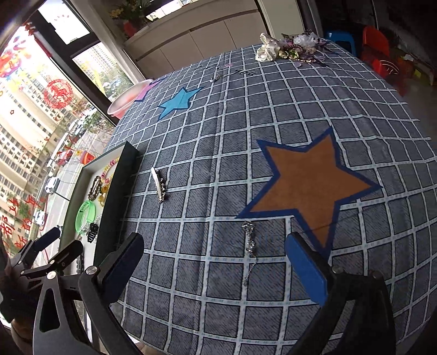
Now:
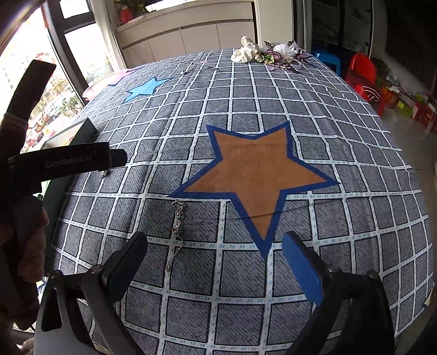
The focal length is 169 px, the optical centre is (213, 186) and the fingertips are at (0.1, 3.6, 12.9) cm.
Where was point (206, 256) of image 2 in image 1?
[277, 269]
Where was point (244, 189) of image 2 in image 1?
[304, 204]
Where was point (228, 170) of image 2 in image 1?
[287, 186]
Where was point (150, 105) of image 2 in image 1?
[190, 121]
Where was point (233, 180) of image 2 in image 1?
[293, 196]
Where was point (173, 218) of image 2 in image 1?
[244, 238]
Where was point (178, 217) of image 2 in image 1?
[249, 236]
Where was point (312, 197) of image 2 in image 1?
[360, 205]
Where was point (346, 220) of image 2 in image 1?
[388, 222]
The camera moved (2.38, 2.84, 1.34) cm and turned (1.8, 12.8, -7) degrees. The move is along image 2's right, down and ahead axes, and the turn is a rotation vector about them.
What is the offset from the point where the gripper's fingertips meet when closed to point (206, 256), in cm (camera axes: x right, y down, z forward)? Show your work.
In image 1: (277, 269)
Lens distortion: too large to triangulate
Estimated depth ≈ 12.3 cm
Right of the camera ≈ -0.6 cm
Down from the camera ≈ 5.5 cm
From the fingertips = (right, down, depth) − fingertips = (-0.6, 5.5, 12.3) − (0.1, 3.6, 12.9) = (-0.7, 1.9, -0.6) cm
Between the fingers? maybe
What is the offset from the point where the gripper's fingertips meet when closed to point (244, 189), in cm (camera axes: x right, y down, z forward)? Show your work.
In image 1: (304, 204)
Lens distortion: too large to triangulate
Estimated depth ≈ 14.9 cm
Right of the camera = (x − centre x) × depth ÷ focal length = (244 − 213) × 14.9 ÷ 169 = 2.7 cm
Down from the camera = (y − centre y) × depth ÷ focal length = (189 − 186) × 14.9 ÷ 169 = 0.3 cm
From the fingertips = (right, down, depth) − fingertips = (2.7, 0.3, 14.9) − (0.1, 3.6, 12.9) = (2.6, -3.3, 2.0) cm
Between the fingers? no
